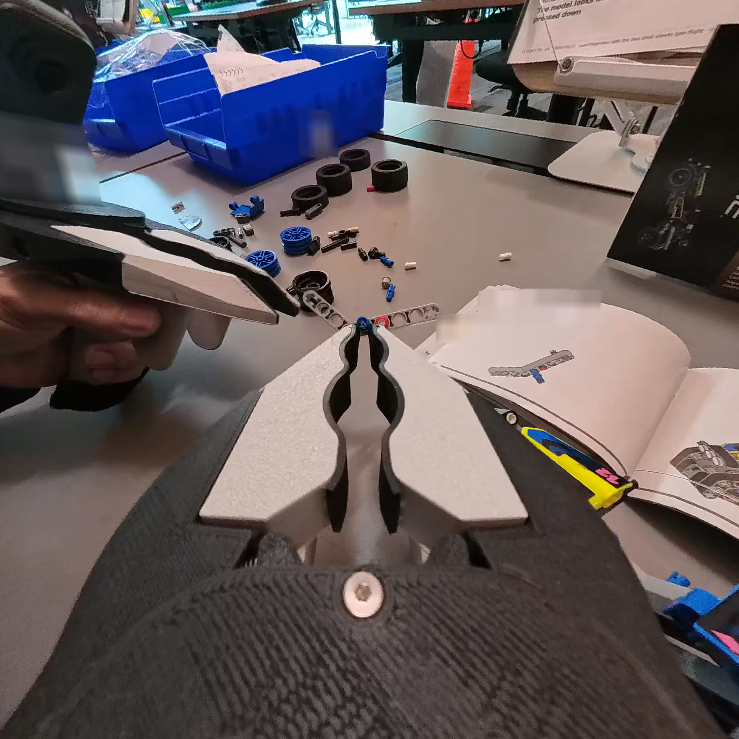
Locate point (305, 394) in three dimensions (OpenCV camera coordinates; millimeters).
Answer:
(-18, 7, 93)

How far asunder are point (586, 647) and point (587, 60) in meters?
0.41

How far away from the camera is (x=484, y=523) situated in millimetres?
65

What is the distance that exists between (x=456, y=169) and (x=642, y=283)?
0.27 m

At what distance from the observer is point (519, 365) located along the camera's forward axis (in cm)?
20.0

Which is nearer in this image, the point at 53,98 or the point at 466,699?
the point at 466,699

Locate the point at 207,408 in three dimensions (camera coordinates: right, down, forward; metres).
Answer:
(-0.108, 0.025, 0.223)

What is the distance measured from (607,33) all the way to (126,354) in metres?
0.45

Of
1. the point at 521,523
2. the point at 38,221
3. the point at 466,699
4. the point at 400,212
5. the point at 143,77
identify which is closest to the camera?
the point at 466,699

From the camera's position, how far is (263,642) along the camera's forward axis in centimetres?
4.6

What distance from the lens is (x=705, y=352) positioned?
21.7 cm

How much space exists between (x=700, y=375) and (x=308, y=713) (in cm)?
25.4

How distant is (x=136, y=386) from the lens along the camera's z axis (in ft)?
0.79

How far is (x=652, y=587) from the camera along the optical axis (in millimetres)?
114

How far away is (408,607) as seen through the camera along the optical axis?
0.163 ft

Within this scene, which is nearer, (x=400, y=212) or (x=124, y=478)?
(x=124, y=478)

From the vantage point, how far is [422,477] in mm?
72

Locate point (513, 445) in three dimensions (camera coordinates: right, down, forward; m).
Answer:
(0.033, 0.017, 0.080)

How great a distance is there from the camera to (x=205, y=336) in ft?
0.66

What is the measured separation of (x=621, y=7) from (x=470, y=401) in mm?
396

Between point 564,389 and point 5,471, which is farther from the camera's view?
point 5,471

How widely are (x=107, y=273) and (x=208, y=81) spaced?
1.897 feet

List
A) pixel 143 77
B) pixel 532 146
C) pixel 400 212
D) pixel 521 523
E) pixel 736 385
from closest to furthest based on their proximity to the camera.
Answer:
pixel 521 523, pixel 736 385, pixel 400 212, pixel 532 146, pixel 143 77
